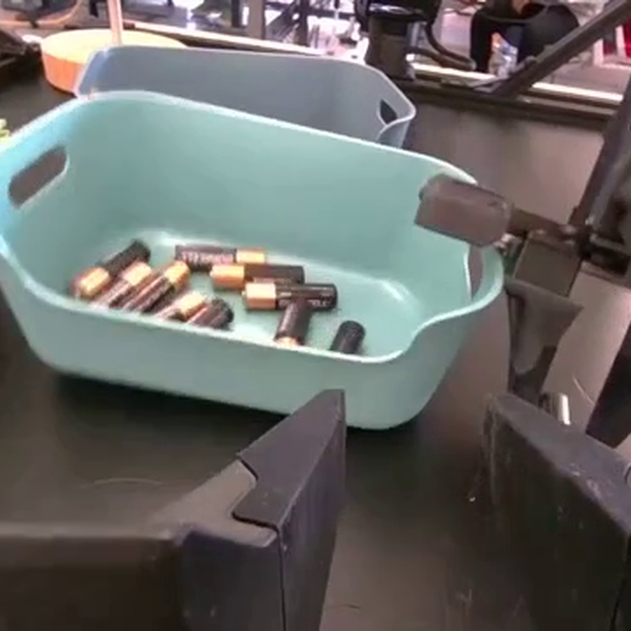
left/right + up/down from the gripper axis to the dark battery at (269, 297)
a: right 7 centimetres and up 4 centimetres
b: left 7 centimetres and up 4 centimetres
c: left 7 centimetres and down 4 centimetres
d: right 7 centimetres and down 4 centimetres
c
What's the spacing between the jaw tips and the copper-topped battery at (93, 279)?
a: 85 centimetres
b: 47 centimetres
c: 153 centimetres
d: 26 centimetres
d
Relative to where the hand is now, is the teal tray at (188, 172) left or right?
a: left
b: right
a
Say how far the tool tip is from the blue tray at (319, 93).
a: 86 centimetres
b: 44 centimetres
b
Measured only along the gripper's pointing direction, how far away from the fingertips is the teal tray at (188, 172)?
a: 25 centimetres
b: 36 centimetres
a
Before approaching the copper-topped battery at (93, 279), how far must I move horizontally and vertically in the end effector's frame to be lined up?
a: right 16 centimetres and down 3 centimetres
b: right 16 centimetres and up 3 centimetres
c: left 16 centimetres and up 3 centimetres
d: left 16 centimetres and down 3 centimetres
d
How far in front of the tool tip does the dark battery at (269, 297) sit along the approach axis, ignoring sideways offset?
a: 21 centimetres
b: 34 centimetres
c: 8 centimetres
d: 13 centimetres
a
